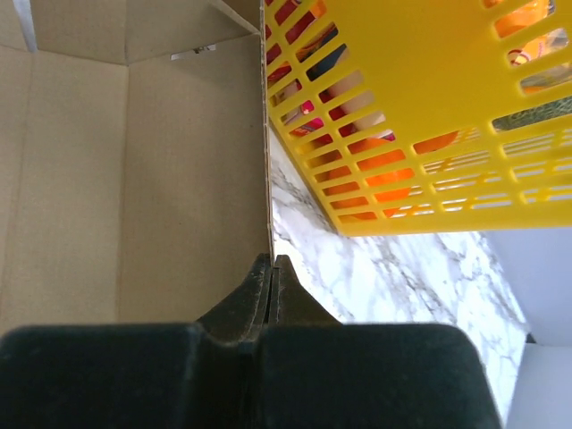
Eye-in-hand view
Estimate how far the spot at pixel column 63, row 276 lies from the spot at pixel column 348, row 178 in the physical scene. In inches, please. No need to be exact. roughly 8 inches
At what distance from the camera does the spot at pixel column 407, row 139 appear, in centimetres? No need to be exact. roughly 23 centimetres
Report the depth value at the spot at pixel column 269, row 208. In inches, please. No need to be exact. roughly 7 inches
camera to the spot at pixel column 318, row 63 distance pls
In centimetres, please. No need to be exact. roughly 25 centimetres
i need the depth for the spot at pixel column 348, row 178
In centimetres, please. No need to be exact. roughly 28 centimetres
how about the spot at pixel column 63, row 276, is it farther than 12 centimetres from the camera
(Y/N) Y
